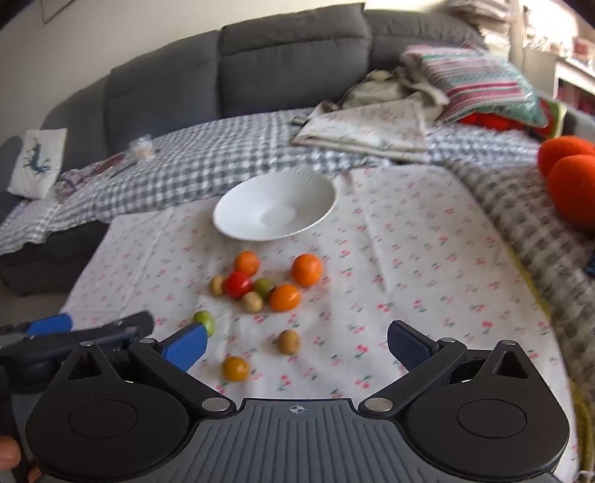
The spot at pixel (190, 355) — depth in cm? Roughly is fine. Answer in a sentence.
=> The spot at pixel (190, 355) has a depth from the camera of 10 cm.
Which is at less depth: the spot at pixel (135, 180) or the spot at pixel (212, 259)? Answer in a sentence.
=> When the spot at pixel (135, 180) and the spot at pixel (212, 259) are compared by distance to the camera, the closer is the spot at pixel (212, 259).
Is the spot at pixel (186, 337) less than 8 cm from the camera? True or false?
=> false
